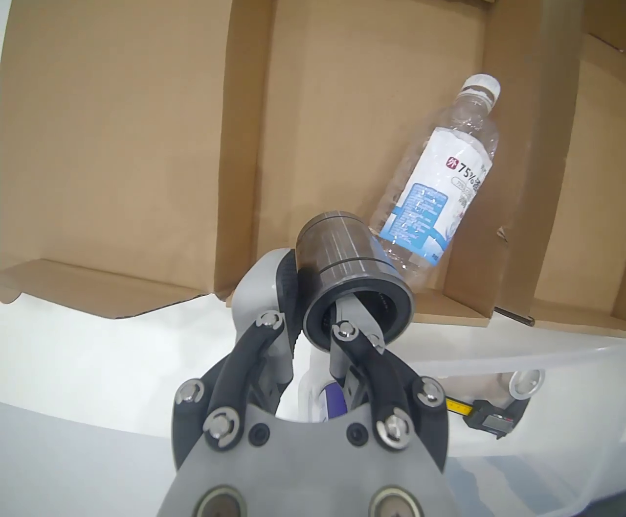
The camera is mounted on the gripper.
Q1. the dark grooved metal sleeve located at 349,274 further from lens than the point at 494,340
A1. Nope

Q2. Relative to the camera, is the point at 88,291 nearer than the point at 490,442?
A2. Yep

Q3. How far away does the point at 169,50 sit from the point where this was shot? Report lengths in mm. Digits only.
A3. 150

Q4. The point at 346,108 is how far from the camera? Report lengths in mm. Digits only.
A4. 208

Q5. If I'm looking through this camera, how far away is the point at 264,246? Report lengths in mm. Digits only.
A5. 228

Q6. Is the camera more than 80 millimeters away from the point at 118,93?
A6. Yep

